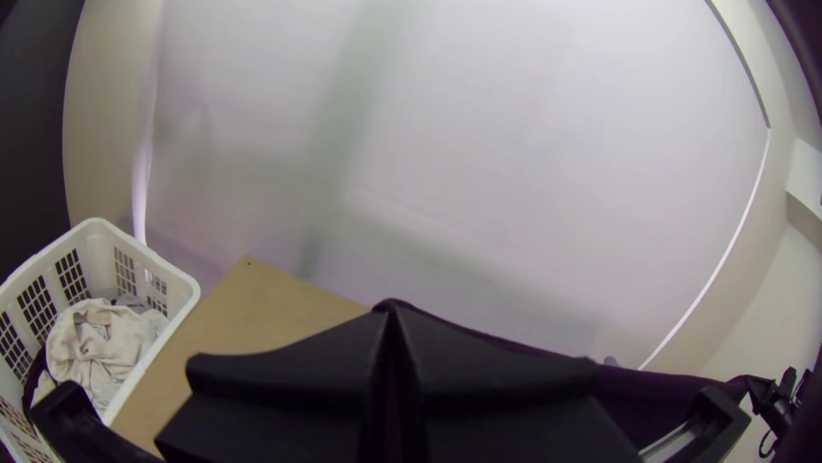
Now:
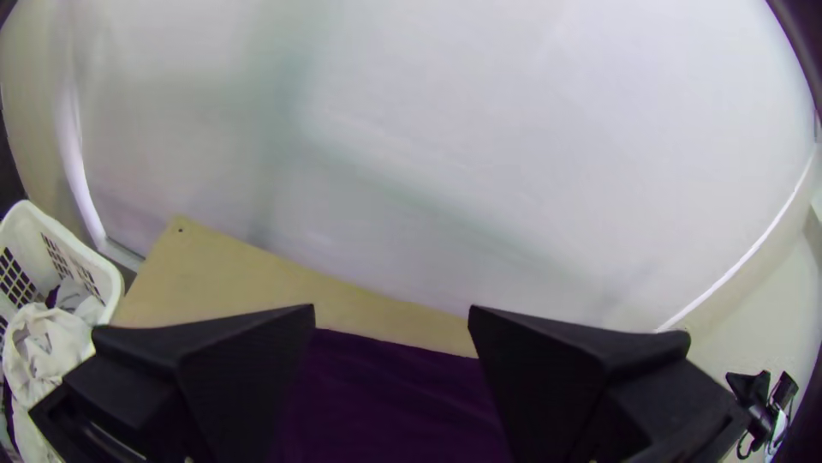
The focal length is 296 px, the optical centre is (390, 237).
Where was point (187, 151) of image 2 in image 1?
[257, 210]
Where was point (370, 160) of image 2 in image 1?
[388, 222]
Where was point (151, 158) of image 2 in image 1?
[224, 212]
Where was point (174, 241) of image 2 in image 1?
[245, 270]
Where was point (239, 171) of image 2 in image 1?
[296, 229]
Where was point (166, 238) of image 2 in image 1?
[239, 268]
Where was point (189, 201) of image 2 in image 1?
[250, 251]
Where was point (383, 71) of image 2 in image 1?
[396, 164]
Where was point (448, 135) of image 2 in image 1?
[437, 203]
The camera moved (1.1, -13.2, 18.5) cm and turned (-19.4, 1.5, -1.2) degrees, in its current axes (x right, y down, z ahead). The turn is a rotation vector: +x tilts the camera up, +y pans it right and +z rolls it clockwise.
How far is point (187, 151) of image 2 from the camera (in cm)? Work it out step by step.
Match in image 1: (257, 210)
Lens distortion: too large to triangulate
Depth by eye ~ 38.0 cm
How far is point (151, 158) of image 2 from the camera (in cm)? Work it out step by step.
Match in image 1: (224, 212)
Lens distortion: too large to triangulate
Depth by eye ~ 38.2 cm
